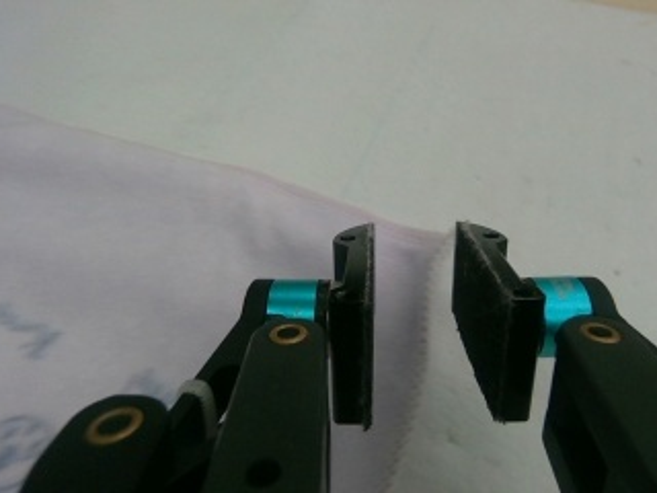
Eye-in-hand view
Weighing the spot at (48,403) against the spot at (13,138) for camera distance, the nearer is the spot at (48,403).
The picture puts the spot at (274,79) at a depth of 205 millimeters.
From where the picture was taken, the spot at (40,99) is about 211 millimeters away.
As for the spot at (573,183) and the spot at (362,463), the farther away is the spot at (573,183).
